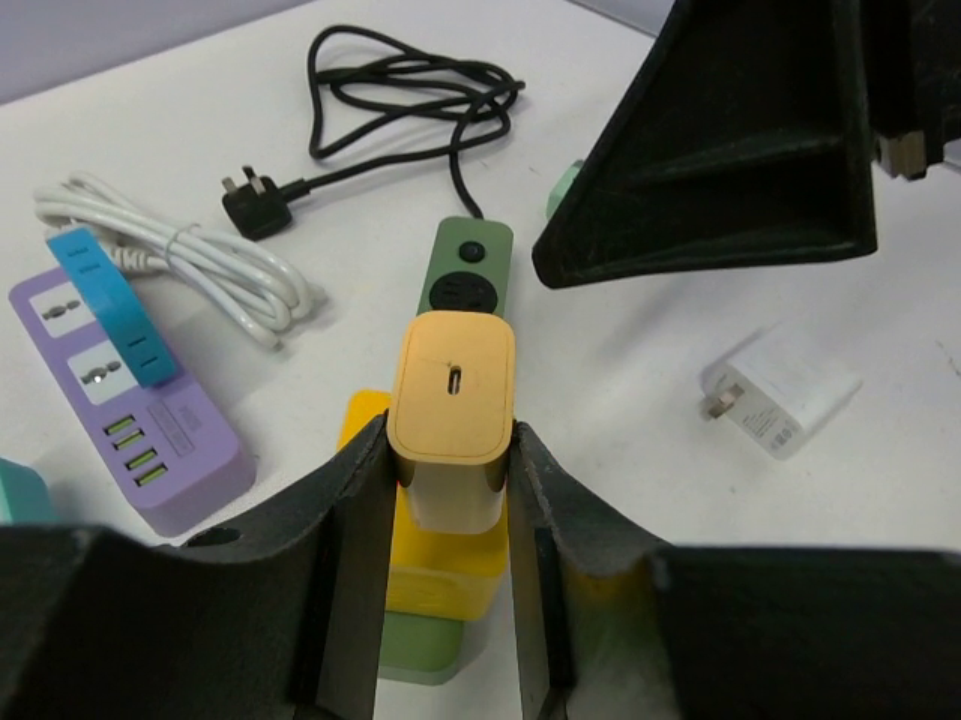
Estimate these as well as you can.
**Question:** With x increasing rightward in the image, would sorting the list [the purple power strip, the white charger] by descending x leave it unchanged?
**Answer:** no

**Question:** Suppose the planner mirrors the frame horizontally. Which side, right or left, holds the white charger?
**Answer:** left

